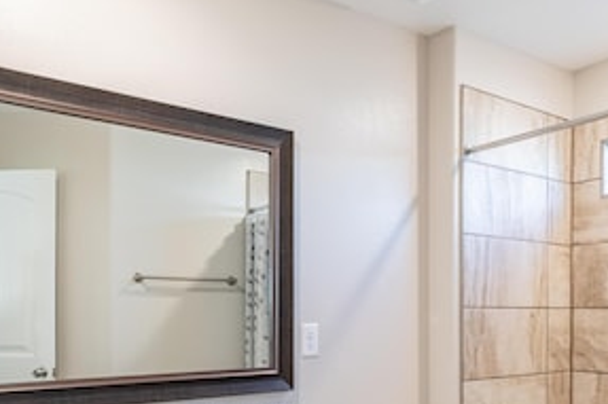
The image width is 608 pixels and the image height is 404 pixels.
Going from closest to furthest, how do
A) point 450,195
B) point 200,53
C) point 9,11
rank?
point 9,11 < point 200,53 < point 450,195

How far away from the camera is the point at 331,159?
231cm

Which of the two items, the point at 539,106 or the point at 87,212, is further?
the point at 539,106

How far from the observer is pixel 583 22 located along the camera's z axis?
8.57ft

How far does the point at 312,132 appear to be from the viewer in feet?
7.48

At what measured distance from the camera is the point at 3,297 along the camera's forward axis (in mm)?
1564

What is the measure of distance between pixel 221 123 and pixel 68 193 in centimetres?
54

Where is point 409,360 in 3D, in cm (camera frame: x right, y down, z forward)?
(43, 66, 244)

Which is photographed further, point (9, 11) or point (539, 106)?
point (539, 106)

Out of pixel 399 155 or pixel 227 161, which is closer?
pixel 227 161

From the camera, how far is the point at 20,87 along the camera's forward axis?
1671mm

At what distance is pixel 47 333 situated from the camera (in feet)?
5.32

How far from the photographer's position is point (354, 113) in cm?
242

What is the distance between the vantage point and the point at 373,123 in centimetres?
248

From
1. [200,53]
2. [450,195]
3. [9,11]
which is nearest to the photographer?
[9,11]

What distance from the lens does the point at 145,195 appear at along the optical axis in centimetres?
188

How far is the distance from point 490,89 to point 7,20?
1899mm

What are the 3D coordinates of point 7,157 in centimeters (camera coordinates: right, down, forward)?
(-79, -11, 165)

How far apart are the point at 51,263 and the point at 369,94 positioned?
138 cm

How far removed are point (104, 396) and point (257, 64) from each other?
3.96 ft

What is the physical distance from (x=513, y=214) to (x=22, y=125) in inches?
78.8

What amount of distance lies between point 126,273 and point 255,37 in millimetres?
933

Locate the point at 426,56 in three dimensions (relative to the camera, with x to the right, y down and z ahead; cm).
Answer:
(51, -59, 270)
